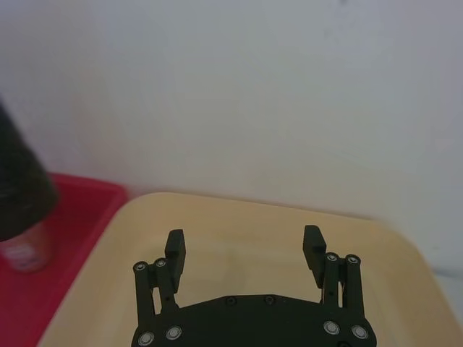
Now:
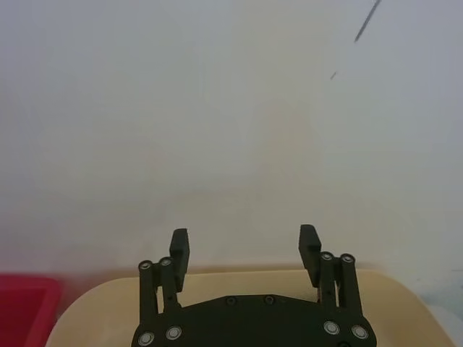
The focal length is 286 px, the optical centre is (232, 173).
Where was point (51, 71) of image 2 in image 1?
[135, 30]
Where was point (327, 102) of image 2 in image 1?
[325, 56]
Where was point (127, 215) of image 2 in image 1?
[176, 143]
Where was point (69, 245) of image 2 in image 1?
[137, 163]
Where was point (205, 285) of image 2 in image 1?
[230, 210]
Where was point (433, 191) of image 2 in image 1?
[437, 149]
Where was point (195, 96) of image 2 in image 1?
[224, 49]
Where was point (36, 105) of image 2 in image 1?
[125, 54]
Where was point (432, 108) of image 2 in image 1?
[422, 64]
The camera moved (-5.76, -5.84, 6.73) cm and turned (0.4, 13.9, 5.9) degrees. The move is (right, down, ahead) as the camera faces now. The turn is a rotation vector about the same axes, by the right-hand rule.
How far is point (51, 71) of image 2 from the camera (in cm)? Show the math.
Same point in image 1: (135, 30)
Lens distortion: small
Without the rotation = (135, 30) rotated by (-0.4, -13.9, -5.9) degrees = (33, 30)
Disparity in y = 30 - 71 = -41 px
Pixels from centre = 30 - 173 = -143 px
Depth = (focal length * move down - pixels from centre * move ahead) / disparity = (286 * (-5.84) - (-143) * 6.73) / (-41) = (-1670.24 - (-962.39)) / (-41) = -707.85 / (-41) = 17.3 cm
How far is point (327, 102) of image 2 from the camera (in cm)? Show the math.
Same point in image 1: (325, 56)
Lens distortion: small
Without the rotation = (325, 56) rotated by (-0.4, -13.9, -5.9) degrees = (241, 58)
Disparity in x = 241 - 327 = -86 px
Pixels from centre = 241 - 232 = 9 px
Depth = (focal length * move right - pixels from centre * move ahead) / disparity = (286 * (-5.76) - 9 * 6.73) / (-86) = (-1647.36 - 60.57) / (-86) = -1707.93 / (-86) = 19.9 cm
